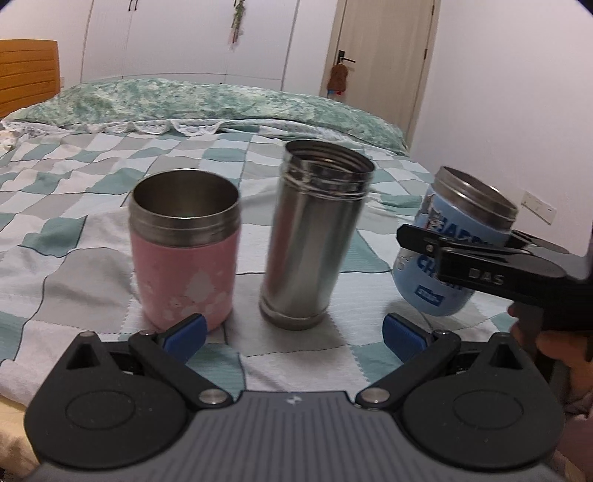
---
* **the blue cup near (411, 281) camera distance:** 21.5 centimeters
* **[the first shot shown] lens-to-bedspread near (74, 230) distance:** 24.9 centimeters
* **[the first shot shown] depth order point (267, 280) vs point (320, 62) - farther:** point (320, 62)
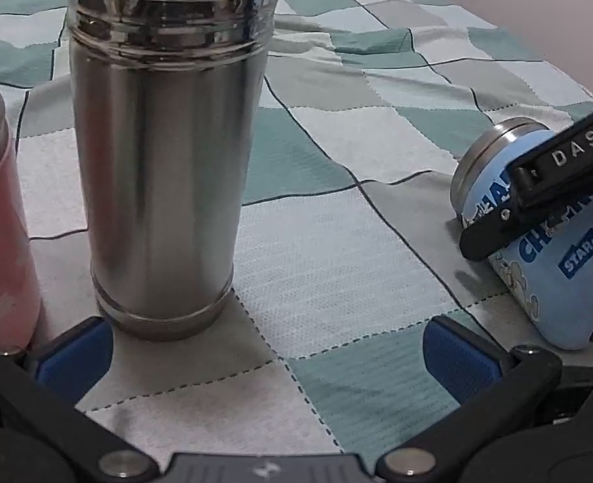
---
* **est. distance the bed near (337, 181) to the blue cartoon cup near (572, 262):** 15.5 centimeters
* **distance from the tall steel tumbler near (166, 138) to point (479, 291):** 18.7 centimeters
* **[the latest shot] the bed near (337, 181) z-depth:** 30.3 centimeters
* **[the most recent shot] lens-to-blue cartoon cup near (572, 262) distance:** 19.2 centimeters
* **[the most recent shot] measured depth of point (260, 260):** 24.5 centimeters
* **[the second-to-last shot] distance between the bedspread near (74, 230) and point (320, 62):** 213.5 centimeters
